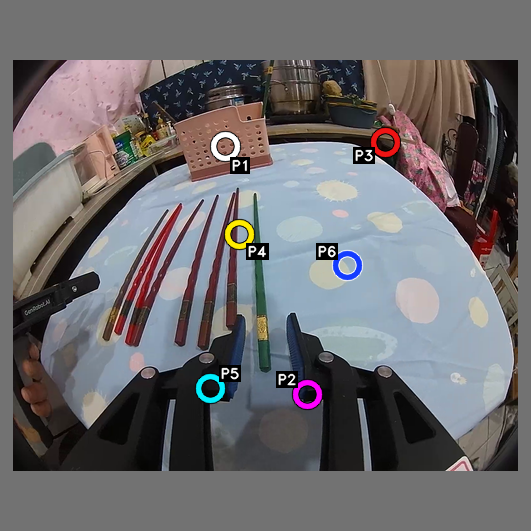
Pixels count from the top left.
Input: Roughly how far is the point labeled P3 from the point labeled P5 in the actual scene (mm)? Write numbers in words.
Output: One thousand thirty-six millimetres
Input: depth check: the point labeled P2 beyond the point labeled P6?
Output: No
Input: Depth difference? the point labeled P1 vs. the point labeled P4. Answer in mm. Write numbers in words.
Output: One hundred thirteen millimetres
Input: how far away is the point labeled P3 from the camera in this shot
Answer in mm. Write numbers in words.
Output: Six hundred thirty-four millimetres
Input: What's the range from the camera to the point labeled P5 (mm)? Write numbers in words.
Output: Sixty-one millimetres
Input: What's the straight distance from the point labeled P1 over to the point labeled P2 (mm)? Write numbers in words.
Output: Four hundred fourteen millimetres
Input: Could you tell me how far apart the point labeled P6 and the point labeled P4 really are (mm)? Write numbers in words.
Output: One hundred twenty millimetres
